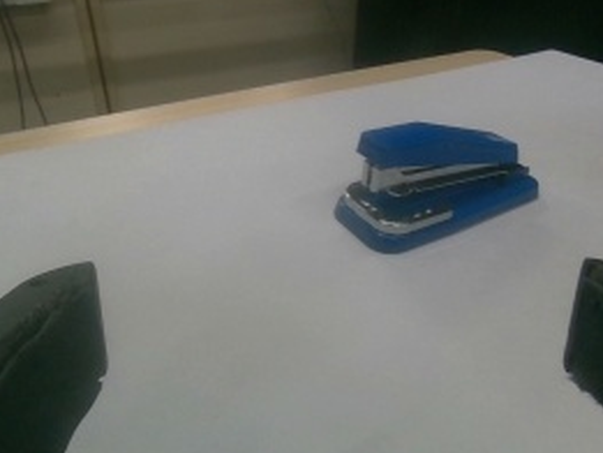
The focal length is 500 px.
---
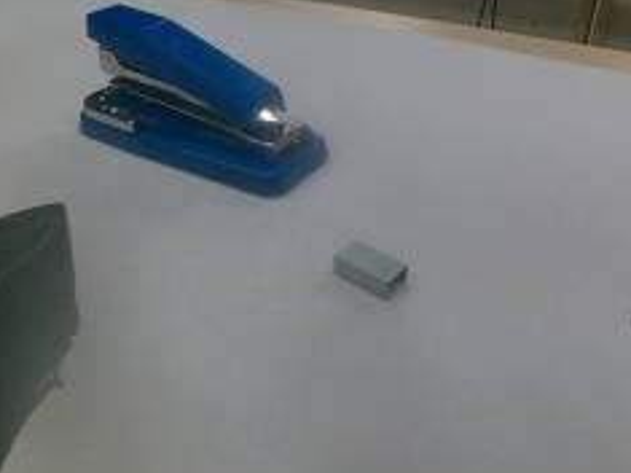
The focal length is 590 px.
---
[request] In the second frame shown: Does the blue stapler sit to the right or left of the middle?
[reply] left
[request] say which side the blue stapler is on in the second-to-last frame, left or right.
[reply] right
